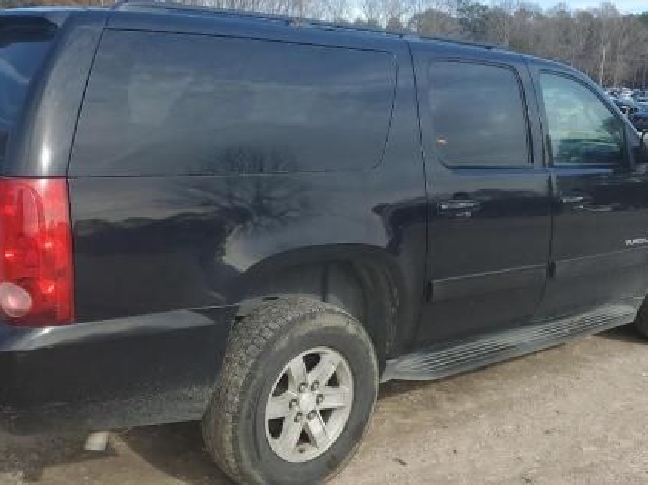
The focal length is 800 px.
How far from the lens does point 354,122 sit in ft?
11.6

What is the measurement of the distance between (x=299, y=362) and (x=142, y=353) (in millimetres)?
712

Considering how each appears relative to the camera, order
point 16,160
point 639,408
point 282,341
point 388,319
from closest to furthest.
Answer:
1. point 16,160
2. point 282,341
3. point 388,319
4. point 639,408

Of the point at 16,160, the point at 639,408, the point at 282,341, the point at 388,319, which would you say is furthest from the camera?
the point at 639,408

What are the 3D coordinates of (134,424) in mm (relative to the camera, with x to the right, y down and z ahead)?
(-709, 680, 2983)

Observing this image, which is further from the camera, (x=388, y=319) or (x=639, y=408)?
(x=639, y=408)

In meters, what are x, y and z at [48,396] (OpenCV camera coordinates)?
(-0.95, 0.53, 2.75)

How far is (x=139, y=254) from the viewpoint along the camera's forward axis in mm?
2838

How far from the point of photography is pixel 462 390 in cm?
473

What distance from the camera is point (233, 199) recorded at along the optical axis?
3055 mm

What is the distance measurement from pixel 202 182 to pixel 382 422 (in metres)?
1.87

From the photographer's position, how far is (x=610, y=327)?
5.04m

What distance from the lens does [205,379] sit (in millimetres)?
3087

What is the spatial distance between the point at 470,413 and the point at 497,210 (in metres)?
1.14

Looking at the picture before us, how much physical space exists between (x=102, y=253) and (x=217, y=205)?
0.48 m

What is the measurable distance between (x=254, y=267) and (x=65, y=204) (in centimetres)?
79

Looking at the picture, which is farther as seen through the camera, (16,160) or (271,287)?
(271,287)

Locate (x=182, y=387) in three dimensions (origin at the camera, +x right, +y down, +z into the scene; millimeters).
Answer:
(-538, 549, 3033)

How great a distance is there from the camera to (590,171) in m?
4.69

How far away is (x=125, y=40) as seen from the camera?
9.42 feet

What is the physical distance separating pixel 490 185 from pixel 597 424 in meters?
1.43

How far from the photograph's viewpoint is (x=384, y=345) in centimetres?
382
